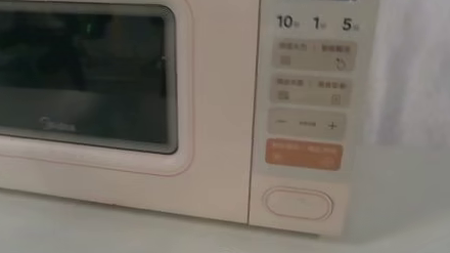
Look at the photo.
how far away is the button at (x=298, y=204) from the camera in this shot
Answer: Approximately 336 mm
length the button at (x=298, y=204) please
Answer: Approximately 56 mm
